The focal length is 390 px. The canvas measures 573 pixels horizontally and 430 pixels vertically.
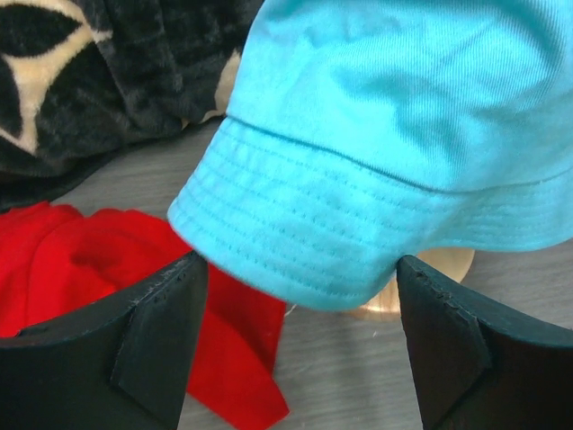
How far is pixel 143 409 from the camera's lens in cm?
9.2

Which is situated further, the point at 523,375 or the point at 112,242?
the point at 112,242

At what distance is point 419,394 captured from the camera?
0.117 metres

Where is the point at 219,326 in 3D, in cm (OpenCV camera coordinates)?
(-4.2, 7.0, 24.5)

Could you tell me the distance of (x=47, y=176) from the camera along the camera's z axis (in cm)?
32.7

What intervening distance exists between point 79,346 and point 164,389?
44mm

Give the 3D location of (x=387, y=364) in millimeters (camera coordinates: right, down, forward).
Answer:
(70, 103, 263)

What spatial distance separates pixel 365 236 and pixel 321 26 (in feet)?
0.236

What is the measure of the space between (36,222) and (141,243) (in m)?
0.067

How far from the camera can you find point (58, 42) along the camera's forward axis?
0.242 meters

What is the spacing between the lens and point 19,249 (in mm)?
244

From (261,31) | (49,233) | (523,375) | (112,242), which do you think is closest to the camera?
(523,375)

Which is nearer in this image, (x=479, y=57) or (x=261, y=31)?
(x=479, y=57)

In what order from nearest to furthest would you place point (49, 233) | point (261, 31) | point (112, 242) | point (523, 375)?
point (523, 375) → point (261, 31) → point (49, 233) → point (112, 242)

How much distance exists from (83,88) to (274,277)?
219 millimetres

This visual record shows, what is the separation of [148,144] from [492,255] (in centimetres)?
32.0

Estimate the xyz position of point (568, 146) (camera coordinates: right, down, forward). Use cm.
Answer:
(11.6, -2.8, 15.3)

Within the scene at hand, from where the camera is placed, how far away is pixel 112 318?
0.084 meters

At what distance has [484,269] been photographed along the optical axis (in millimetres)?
297

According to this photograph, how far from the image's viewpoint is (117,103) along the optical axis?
28.8 cm

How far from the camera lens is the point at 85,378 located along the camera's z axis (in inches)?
2.72

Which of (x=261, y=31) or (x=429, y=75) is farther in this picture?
(x=261, y=31)

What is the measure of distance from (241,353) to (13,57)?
225 mm
